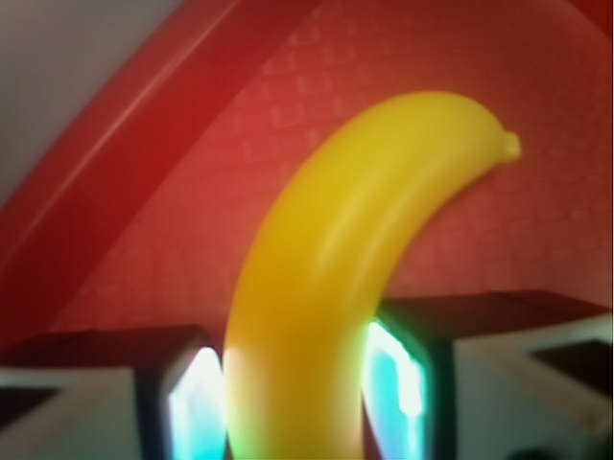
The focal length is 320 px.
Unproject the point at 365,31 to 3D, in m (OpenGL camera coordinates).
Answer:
(0.020, 0.055, -0.082)

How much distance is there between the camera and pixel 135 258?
0.074 m

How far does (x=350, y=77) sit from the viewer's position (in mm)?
80

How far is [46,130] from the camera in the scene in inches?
2.41

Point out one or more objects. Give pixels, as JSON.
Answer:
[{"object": "banana", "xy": [355, 259]}]

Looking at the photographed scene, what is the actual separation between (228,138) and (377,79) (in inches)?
1.61

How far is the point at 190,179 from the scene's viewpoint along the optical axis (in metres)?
0.076

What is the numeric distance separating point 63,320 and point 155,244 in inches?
1.14

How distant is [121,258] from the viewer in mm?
74

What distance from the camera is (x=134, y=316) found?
0.236ft

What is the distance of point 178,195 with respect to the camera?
0.249 ft

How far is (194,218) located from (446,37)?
8.2cm

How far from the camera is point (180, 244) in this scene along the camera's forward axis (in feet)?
0.243

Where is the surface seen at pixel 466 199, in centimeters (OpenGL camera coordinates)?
(4.2, 0.8, -7.4)
